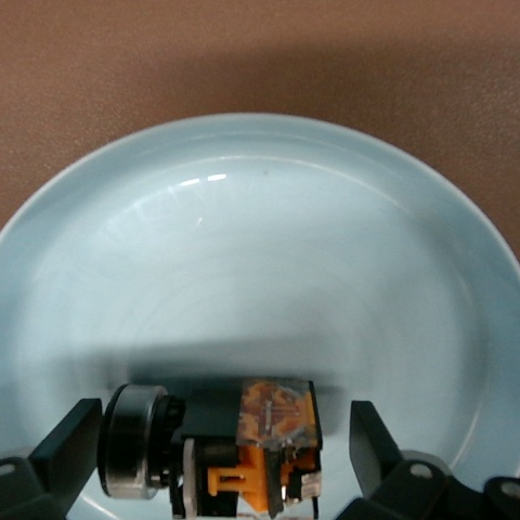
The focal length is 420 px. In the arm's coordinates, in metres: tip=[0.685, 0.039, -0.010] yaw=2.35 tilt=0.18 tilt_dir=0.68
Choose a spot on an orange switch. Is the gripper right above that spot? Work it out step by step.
Orange switch: pixel (265, 444)
Where the gripper would land: (226, 423)
Error right in the image ≈ 0.015 m
Error up in the image ≈ 0.024 m, ignoring height (the point only appears below the landing spot because of the viewpoint)
Image right, in the arm's axes = (cos(yaw), sin(yaw)) = (cos(2.35), sin(2.35)) = (-0.703, 0.711)
Image up, in the arm's axes = (-sin(yaw), cos(yaw)) = (-0.711, -0.703)
Move = error right × image right + error up × image up = 0.015 × (-0.703, 0.711) + 0.024 × (-0.711, -0.703) = (-0.028, -0.006) m
Target = tip + move = (0.685, 0.039) + (-0.028, -0.006) = (0.657, 0.033) m
Length of the move = √((-0.028)² + (-0.006)²) = 0.029 m
Lined up (within 0.02 m)? 0.029 ≥ 0.02, so no
